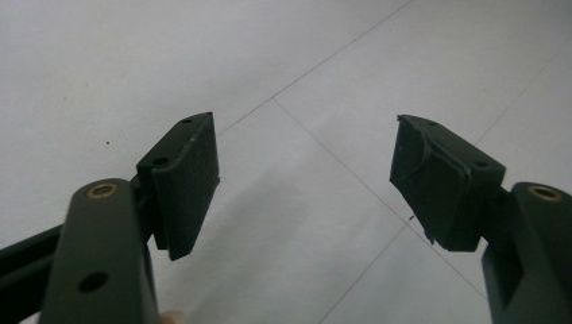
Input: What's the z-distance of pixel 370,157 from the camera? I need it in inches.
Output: approx. 5.8 in
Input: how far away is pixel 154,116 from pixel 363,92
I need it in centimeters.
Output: approx. 11.3 cm
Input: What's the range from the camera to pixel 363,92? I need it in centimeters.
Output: approx. 16.4 cm
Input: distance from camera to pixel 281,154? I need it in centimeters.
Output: approx. 14.4 cm
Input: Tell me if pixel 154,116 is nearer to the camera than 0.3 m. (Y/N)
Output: Y
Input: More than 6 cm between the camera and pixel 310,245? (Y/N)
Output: Y
